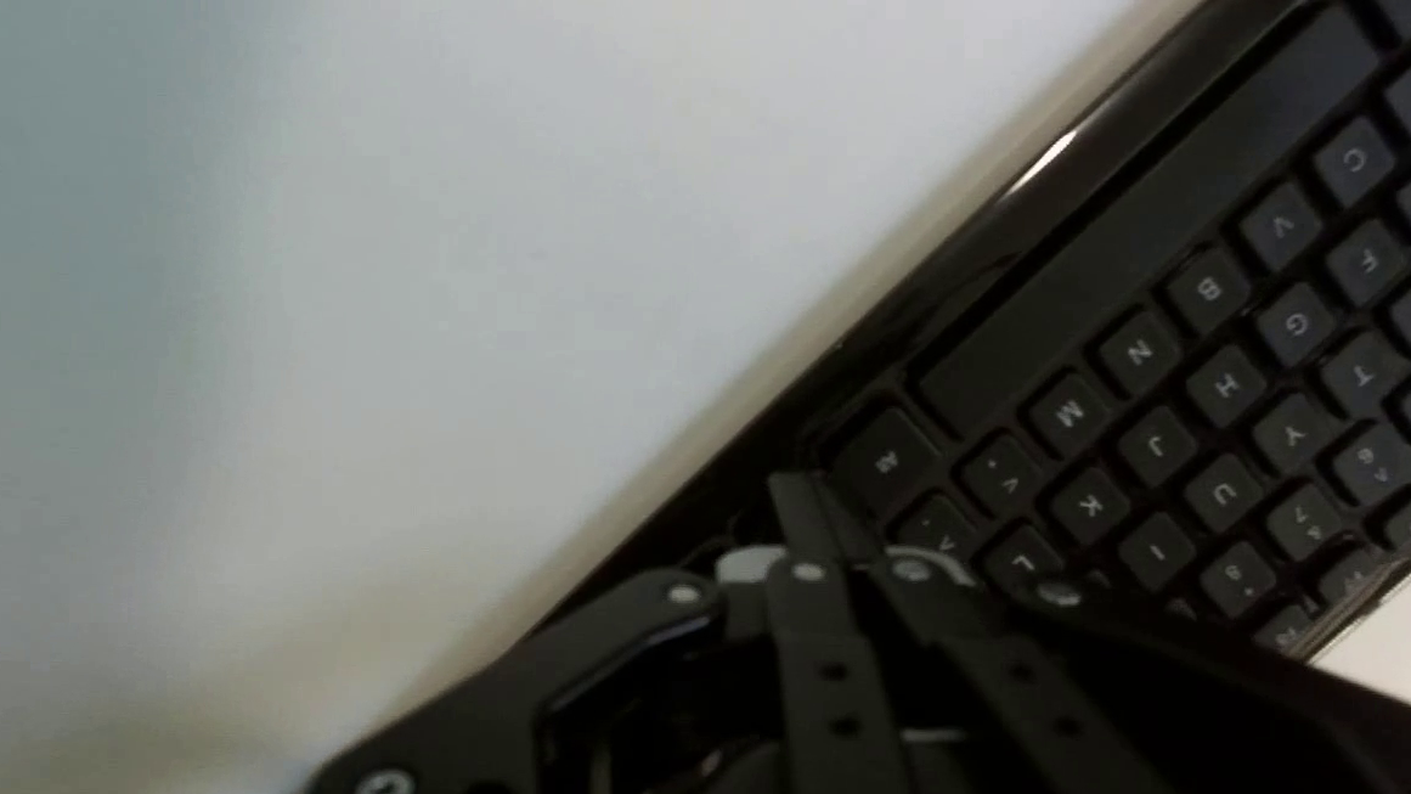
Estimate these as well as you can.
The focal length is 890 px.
If the robot collected items in top-down order as shown in the photo, which of the key seen at (1153,548) or the space bar would be collected earlier? The space bar.
From the camera's own point of view, is the space bar toward its right or left? Right.
Cropping away the upper part of the picture bit by bit, which of the key seen at (1153,548) or the space bar is the last to remain? The key.
